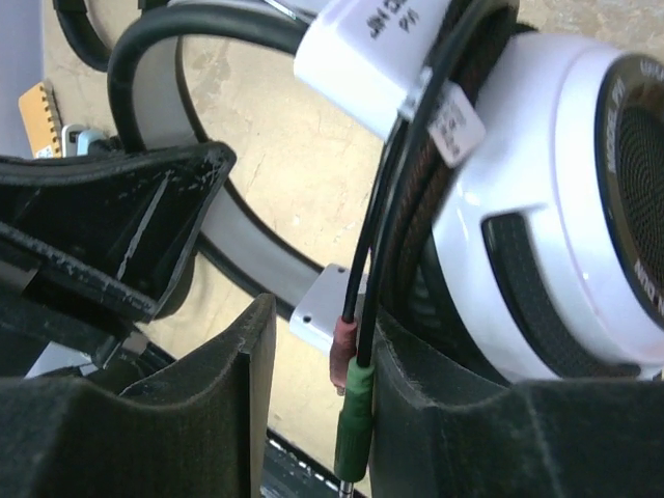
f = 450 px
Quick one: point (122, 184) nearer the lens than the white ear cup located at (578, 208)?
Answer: Nope
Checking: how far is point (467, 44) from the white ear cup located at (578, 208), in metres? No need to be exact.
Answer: About 0.05 metres
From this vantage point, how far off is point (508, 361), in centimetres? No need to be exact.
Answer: About 12 centimetres
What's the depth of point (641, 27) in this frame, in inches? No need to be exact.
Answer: About 9 inches
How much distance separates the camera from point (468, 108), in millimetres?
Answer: About 104 millimetres
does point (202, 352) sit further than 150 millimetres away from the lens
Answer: Nope
